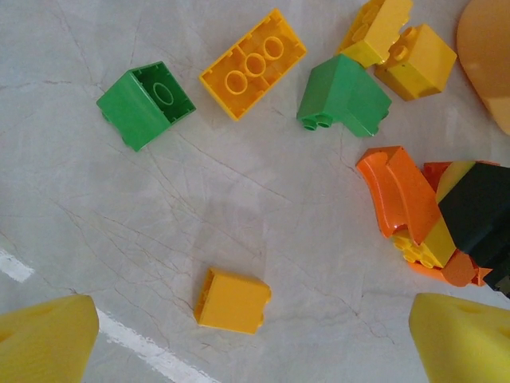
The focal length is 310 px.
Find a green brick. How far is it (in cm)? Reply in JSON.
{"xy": [146, 101], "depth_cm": 14.8}
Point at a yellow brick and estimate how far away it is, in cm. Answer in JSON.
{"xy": [417, 69], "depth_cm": 21.0}
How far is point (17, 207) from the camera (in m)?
0.156
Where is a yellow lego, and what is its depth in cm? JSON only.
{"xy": [243, 75], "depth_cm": 17.4}
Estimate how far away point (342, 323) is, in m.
0.238
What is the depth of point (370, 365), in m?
0.252
